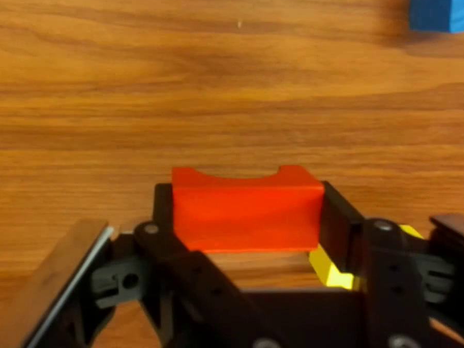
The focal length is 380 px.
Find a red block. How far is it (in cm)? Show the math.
Location: (247, 215)
Edge pixels: (247, 178), (249, 252)
Apparent size = √((249 - 247)² + (252 - 178)²) = 74 px
True size ≈ 3.0 cm
Depth = focal length × true size / apparent size = 380 × 3.0 / 74 = 15.4 cm
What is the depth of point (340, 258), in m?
0.137
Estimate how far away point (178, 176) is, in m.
0.162
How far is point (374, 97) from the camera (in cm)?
21.7
